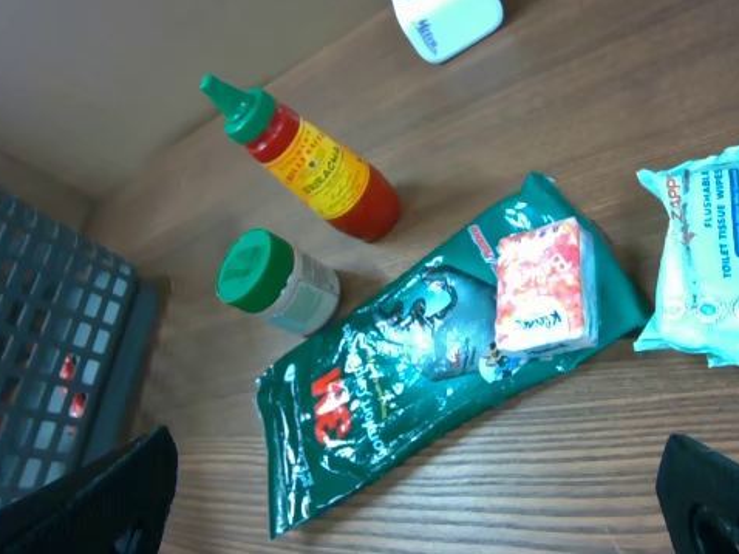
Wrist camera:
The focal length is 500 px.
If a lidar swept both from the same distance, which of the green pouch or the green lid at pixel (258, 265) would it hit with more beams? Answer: the green pouch
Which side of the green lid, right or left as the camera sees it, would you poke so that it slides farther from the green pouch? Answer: right
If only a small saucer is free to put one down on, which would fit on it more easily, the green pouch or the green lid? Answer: the green lid
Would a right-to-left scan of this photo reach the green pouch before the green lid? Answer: yes
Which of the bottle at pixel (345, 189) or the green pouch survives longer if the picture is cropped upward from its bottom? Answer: the bottle
